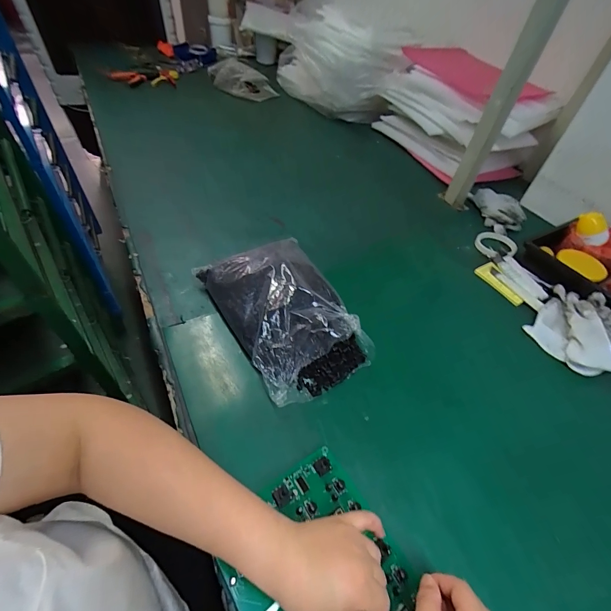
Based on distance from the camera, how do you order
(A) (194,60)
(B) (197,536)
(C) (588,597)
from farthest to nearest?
(A) (194,60), (C) (588,597), (B) (197,536)

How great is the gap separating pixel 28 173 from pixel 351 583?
1.047 m

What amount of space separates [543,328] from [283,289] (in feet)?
1.596

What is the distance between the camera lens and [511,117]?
0.840 m

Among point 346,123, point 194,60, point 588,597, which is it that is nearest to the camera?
point 588,597

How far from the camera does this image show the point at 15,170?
2.400 ft

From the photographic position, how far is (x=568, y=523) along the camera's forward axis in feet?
1.299

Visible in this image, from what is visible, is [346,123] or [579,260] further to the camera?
[346,123]

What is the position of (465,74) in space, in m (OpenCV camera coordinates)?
(0.543, -0.783, 1.091)

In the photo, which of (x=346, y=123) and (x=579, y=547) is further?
(x=346, y=123)

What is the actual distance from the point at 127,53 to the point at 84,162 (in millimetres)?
935

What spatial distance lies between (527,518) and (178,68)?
2.045 meters

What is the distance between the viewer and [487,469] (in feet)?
1.471

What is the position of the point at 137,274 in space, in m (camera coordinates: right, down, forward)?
(-0.323, -0.059, 0.616)

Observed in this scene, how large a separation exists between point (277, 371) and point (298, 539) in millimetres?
211

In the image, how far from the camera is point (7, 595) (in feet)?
0.553

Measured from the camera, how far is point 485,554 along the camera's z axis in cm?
39.3

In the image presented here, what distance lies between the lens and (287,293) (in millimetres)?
490

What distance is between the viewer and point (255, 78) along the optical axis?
1290 mm

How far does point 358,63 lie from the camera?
104.1 centimetres

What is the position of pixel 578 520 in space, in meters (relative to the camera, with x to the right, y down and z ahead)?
(0.335, 0.263, 0.394)

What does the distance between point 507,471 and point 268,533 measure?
34.8 centimetres

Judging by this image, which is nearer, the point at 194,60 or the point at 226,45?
the point at 194,60
